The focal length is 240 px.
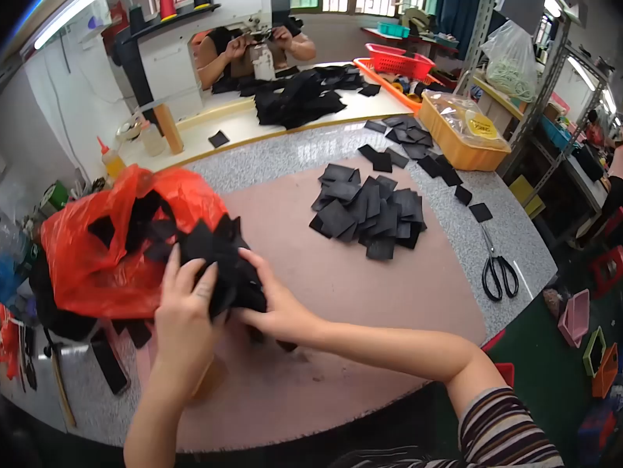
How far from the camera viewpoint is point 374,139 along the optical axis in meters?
0.630

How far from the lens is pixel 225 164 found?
588 millimetres

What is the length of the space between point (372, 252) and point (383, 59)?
0.889 metres

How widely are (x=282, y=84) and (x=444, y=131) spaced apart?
0.578m

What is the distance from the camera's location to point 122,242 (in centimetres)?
36.6

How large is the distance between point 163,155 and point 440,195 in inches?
32.41

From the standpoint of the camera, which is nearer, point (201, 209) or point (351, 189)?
point (201, 209)

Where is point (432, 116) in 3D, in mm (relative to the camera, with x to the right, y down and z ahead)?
(368, -366, 605)

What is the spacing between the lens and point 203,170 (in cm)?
58.4

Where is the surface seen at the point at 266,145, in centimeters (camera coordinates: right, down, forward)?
(-12.7, -24.4, 62.4)

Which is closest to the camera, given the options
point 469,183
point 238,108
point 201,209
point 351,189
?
point 201,209

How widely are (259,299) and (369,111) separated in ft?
2.244

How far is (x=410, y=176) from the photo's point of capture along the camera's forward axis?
1.832 feet

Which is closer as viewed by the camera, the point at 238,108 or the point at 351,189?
the point at 351,189

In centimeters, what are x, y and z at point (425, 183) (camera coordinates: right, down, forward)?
(29.1, -13.0, 55.1)

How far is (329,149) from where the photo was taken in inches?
23.90

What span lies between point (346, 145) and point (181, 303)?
55.8 centimetres

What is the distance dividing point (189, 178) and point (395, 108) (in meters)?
0.686

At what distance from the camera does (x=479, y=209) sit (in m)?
0.512

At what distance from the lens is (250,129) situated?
0.641 meters

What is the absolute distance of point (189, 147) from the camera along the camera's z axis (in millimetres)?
617

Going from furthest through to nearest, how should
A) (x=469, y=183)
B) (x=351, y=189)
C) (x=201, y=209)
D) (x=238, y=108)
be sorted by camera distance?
(x=238, y=108) > (x=469, y=183) > (x=351, y=189) > (x=201, y=209)

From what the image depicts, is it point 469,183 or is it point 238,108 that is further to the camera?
point 238,108
